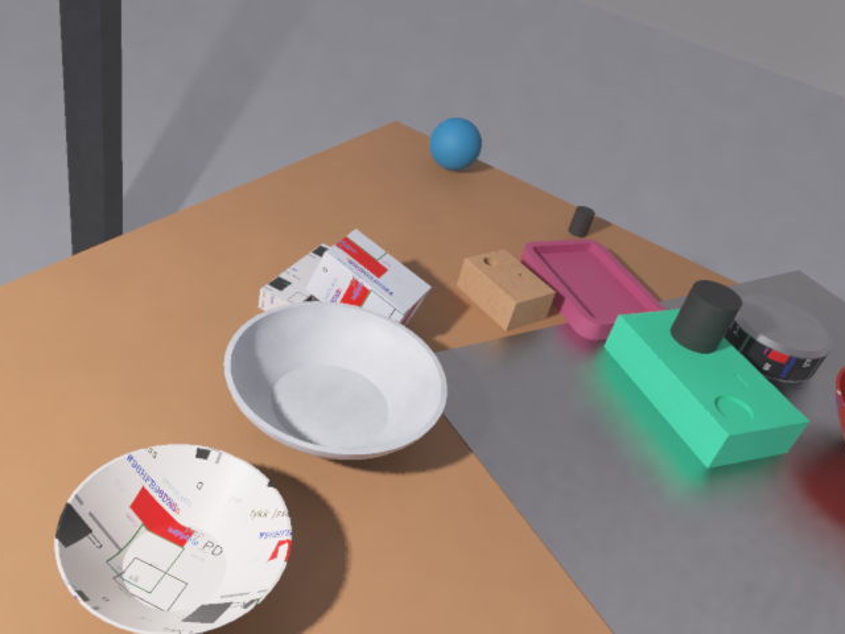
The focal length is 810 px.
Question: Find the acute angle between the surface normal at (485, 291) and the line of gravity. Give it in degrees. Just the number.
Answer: 90

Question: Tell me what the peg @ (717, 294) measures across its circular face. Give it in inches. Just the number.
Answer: 1.5

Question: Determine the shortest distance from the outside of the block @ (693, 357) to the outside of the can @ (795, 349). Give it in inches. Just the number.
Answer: 1.2

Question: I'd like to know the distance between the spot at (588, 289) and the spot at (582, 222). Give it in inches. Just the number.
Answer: 4.4

